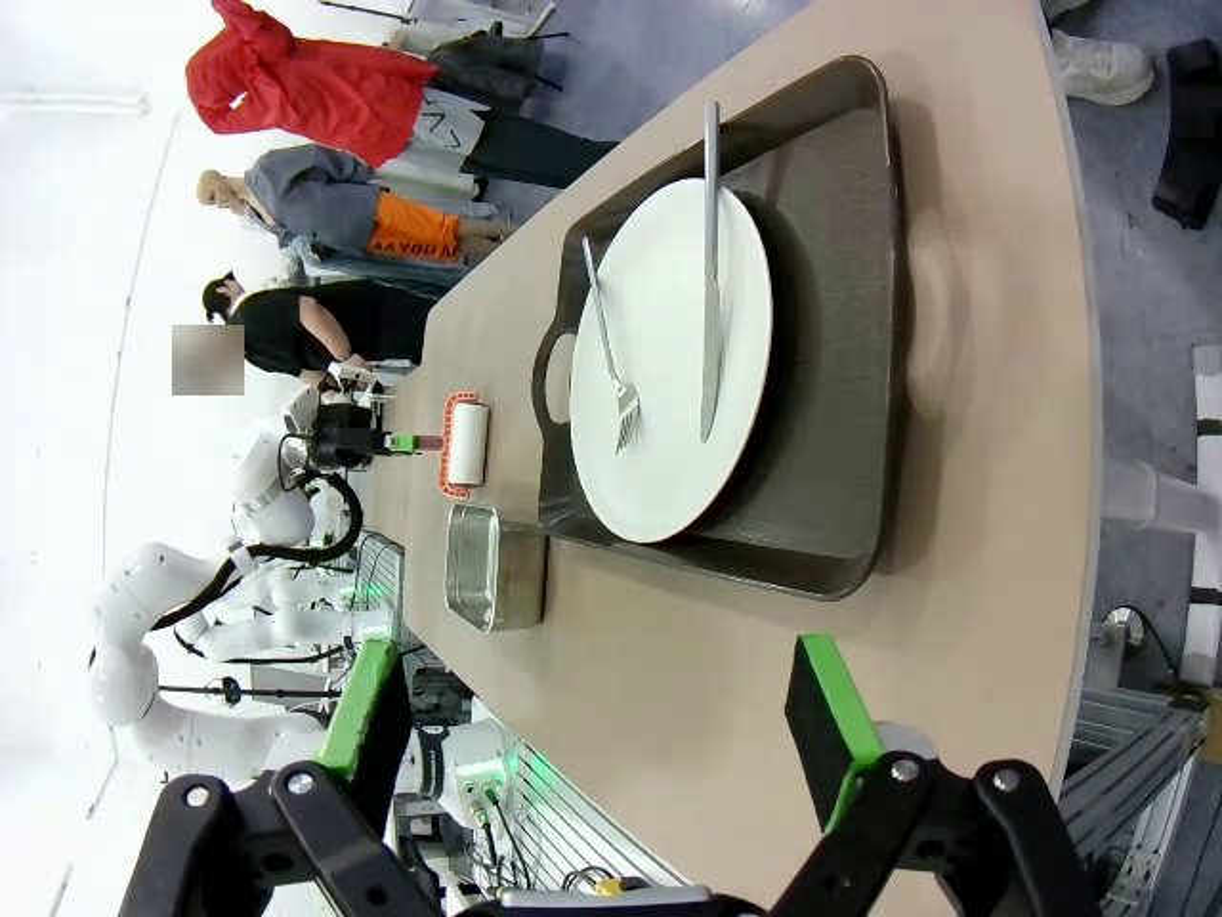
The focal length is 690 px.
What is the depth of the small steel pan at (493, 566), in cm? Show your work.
True size ≈ 11.4 cm
Edge pixels: (491, 632), (499, 512)
Apparent size = √((499 − 491)² + (632 − 512)²) = 120 px
Depth = focal length × true size / apparent size = 690 × 11.4 / 120 = 65.5 cm
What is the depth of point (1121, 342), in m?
0.934
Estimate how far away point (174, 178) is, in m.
3.995
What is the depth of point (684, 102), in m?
0.518
